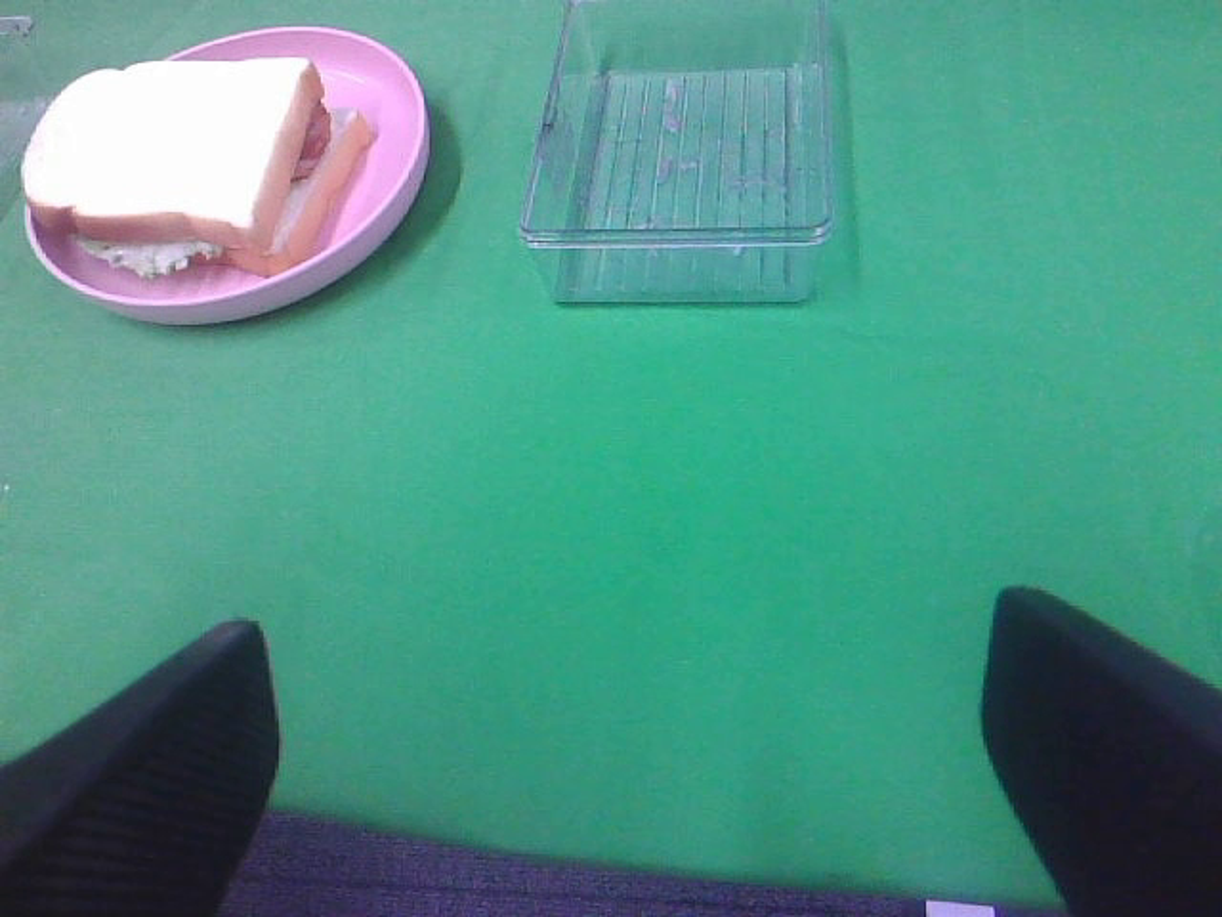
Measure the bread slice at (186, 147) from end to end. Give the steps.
Actual size: about 13.8 cm
Edges: (31, 138), (298, 155)
Size in pixels = sqrt((298 - 31)^2 + (155 - 138)^2) = 268 px
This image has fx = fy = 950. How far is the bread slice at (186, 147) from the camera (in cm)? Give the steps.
Depth = focal length * actual size / size in pixels = 950 * 13.8 / 268 = 48.9 cm
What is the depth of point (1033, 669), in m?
0.104
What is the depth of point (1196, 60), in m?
0.473
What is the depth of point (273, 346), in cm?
44.2
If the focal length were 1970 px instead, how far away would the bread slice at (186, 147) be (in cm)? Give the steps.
Depth = focal length * actual size / size in pixels = 1970 * 13.8 / 268 = 101.4 cm
